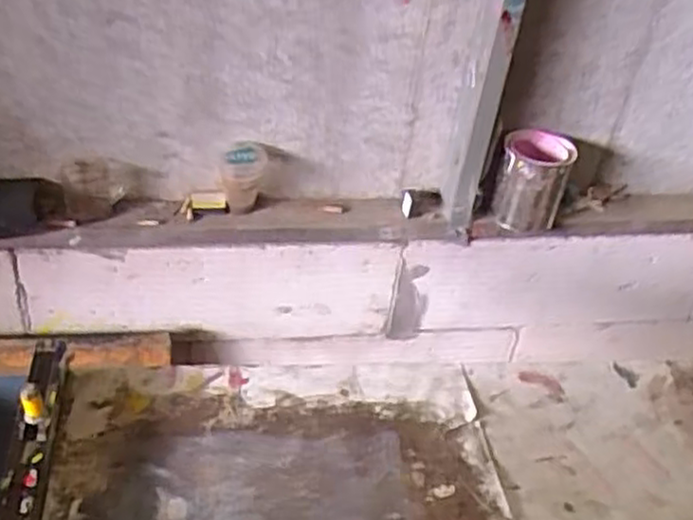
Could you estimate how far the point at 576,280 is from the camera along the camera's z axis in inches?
52.74

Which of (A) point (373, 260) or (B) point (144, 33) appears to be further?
(A) point (373, 260)

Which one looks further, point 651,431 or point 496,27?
point 496,27

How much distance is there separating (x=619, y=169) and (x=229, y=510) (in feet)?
3.249

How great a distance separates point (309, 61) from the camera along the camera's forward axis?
3.454 ft

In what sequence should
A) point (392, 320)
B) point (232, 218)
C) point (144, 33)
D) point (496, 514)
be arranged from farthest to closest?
point (392, 320)
point (232, 218)
point (144, 33)
point (496, 514)

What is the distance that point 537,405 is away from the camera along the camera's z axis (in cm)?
70.4

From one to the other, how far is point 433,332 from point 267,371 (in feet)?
2.225

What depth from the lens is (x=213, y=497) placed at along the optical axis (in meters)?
0.588

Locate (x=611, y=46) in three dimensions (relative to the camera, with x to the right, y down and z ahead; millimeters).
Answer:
(406, -328, 1170)

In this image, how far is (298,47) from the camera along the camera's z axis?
1025 mm

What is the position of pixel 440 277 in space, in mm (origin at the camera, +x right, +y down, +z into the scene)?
(158, 30, 1275)

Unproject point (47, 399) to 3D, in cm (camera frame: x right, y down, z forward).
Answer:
(-24.3, 11.4, 59.8)

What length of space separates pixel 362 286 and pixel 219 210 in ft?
0.913

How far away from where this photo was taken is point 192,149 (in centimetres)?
112.9

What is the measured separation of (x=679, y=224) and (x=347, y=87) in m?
0.629

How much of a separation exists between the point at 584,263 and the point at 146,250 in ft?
2.438

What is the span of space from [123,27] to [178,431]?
2.000 feet

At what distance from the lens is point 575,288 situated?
1349 millimetres

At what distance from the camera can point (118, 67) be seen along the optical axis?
3.384ft

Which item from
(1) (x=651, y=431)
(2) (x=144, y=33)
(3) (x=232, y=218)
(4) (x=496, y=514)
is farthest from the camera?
(3) (x=232, y=218)

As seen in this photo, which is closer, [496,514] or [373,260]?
[496,514]

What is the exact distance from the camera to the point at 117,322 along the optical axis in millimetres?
1166
